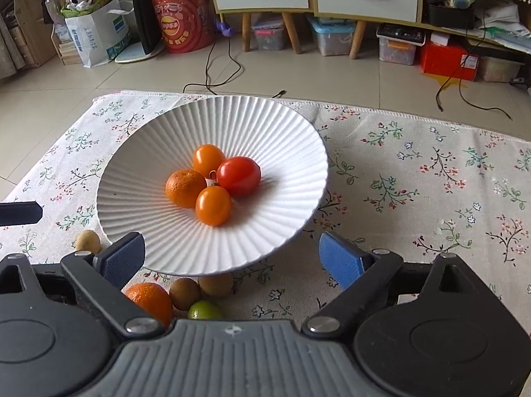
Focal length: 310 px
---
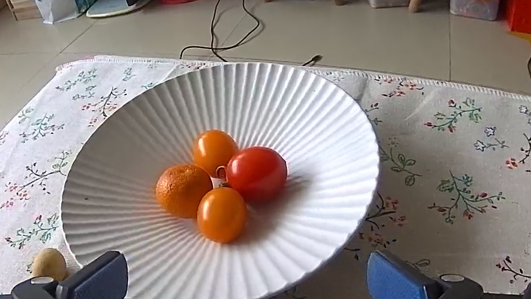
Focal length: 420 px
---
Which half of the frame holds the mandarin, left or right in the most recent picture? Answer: left
